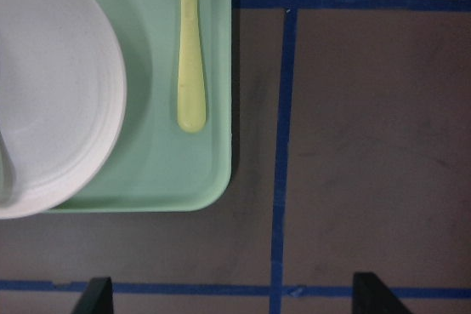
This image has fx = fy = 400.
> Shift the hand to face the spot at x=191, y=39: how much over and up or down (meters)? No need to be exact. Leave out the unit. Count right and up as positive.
-0.02, 0.12
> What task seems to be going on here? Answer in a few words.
Sorting tableware into a tray
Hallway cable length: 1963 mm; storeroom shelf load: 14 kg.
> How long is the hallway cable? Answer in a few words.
1963 mm
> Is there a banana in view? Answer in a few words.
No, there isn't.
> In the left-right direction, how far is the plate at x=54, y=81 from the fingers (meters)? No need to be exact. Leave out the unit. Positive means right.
-0.13
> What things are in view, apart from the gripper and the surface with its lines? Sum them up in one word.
Tableware
